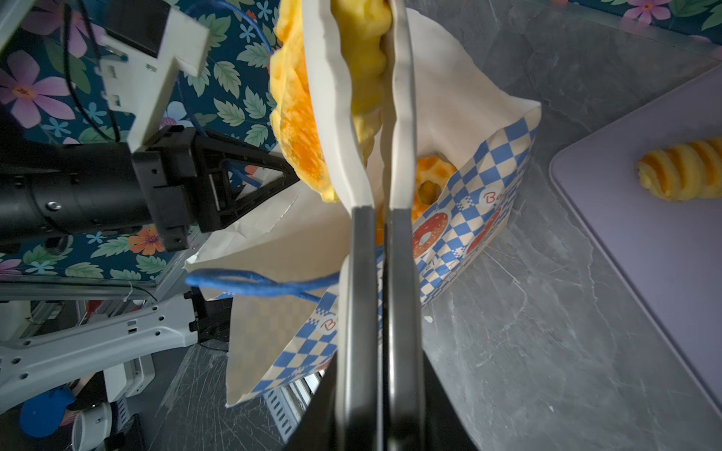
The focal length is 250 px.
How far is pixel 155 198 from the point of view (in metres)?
0.155

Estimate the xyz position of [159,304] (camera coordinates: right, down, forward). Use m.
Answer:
(-0.308, 0.114, 0.355)

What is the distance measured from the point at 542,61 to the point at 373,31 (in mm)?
474

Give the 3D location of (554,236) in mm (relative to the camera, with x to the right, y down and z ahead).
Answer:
(252, 25, 363)

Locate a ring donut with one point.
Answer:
[430, 183]

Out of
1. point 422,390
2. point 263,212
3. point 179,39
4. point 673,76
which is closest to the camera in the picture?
point 422,390

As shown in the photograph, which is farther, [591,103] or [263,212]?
[591,103]

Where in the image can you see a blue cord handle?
(258, 283)

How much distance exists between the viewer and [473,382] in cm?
35.8

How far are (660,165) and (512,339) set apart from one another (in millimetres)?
274

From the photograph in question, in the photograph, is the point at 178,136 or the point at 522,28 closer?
the point at 178,136

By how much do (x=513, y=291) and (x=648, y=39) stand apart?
0.419 metres

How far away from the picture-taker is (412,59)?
9.5 centimetres

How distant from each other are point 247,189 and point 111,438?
783mm

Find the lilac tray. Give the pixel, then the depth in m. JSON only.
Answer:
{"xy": [664, 273], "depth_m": 0.307}

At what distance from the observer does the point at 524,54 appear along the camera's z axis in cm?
44.5

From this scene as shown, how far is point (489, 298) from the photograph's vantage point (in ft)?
1.232

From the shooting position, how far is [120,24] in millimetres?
138

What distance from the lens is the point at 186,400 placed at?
1.764 feet

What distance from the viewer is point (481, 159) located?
16.5 cm
